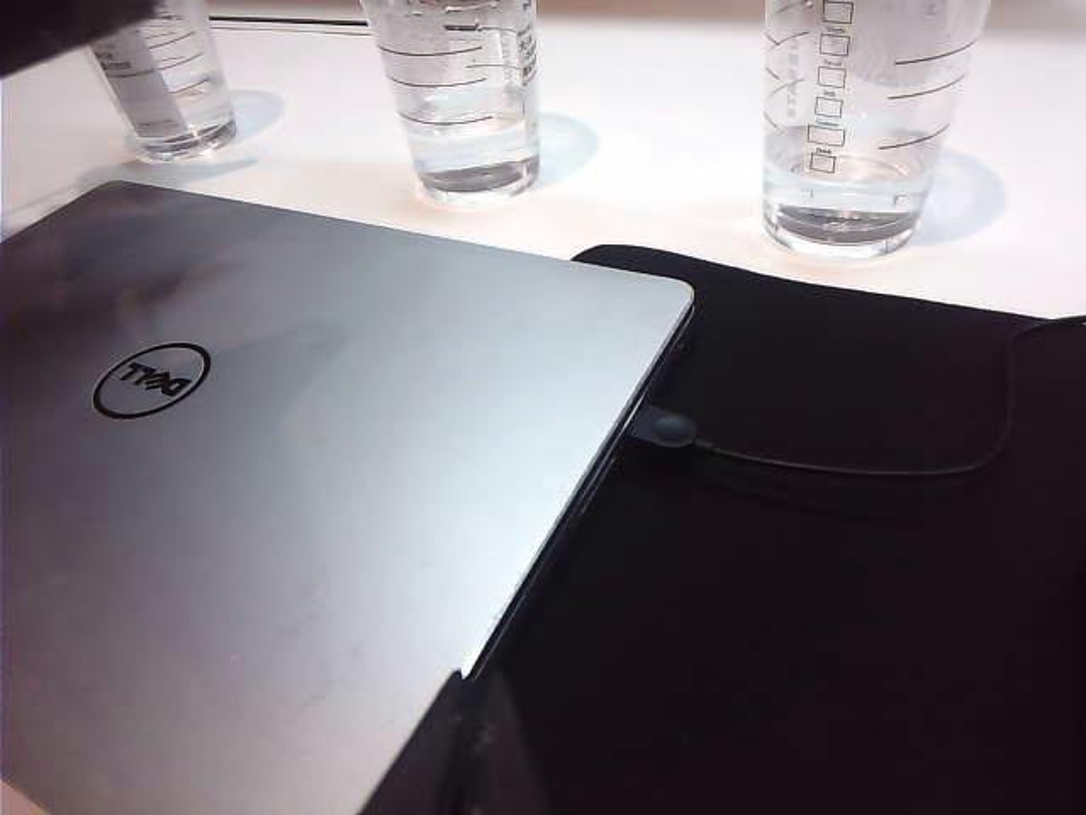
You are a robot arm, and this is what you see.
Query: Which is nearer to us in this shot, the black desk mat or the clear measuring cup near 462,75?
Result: The black desk mat
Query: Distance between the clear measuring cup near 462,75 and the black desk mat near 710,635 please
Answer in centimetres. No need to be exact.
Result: ~27cm
